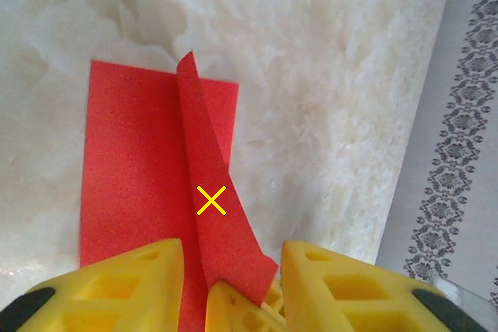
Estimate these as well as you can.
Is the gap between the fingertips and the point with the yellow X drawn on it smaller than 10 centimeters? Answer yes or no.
yes
